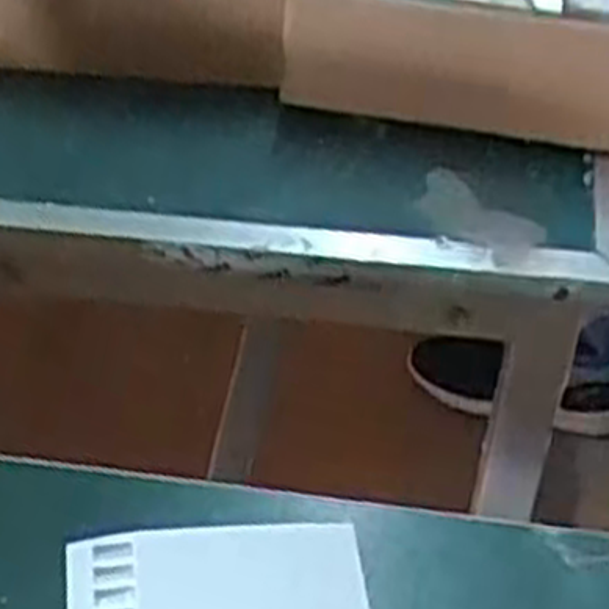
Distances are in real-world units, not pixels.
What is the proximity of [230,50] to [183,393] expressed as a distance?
0.628ft

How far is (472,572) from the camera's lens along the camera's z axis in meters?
0.459

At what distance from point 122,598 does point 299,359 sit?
0.254 m

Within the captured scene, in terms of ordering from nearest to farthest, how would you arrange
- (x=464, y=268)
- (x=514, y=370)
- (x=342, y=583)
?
(x=342, y=583) < (x=464, y=268) < (x=514, y=370)

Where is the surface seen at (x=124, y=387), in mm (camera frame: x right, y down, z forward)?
(-104, 48, 705)

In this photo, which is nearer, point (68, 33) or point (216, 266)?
point (216, 266)

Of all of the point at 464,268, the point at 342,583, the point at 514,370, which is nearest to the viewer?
the point at 342,583

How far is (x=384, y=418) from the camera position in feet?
2.309

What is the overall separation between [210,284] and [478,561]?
222 mm

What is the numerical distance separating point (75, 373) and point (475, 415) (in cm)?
22.8

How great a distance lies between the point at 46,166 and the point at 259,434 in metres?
0.199

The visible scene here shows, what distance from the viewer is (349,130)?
2.181 ft

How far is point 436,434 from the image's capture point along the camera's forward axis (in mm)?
714

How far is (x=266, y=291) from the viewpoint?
0.620 meters

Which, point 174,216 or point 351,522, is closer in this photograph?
point 351,522

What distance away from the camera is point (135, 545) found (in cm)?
45.0

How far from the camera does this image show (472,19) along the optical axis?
0.635 meters

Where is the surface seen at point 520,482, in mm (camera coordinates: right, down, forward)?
(117, 97, 677)

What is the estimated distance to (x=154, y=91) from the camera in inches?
27.23

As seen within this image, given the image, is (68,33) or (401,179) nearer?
(401,179)

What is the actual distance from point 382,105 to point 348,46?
0.042 metres

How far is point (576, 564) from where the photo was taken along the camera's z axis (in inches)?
18.21

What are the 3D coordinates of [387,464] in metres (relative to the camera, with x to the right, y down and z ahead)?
(0.050, 0.096, 0.738)
